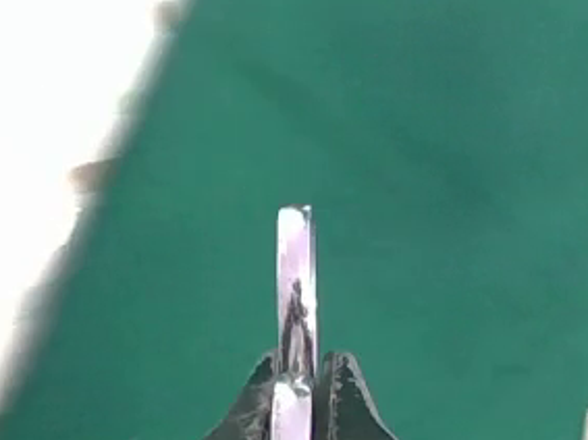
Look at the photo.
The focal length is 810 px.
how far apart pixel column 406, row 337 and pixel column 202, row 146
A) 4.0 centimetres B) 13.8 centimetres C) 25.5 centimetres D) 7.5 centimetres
B)
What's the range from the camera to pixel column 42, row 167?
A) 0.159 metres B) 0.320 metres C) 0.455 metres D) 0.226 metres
D)
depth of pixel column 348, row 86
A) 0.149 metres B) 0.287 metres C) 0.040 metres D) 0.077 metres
B)
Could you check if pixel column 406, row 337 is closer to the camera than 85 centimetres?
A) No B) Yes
B)
